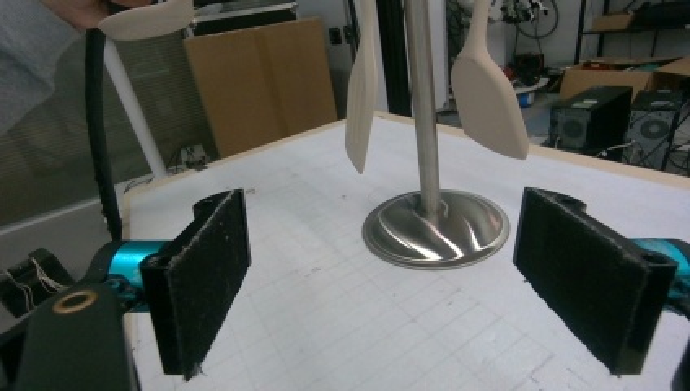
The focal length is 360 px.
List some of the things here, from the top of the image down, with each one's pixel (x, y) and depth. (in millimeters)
- cardboard box: [619, 20]; 2434 mm
- cardboard box: [581, 77]; 2287 mm
- cardboard box: [257, 87]; 1940 mm
- black computer tower: [594, 123]; 1465 mm
- black computer tower: [651, 129]; 1394 mm
- metal utensil stand: [432, 227]; 356 mm

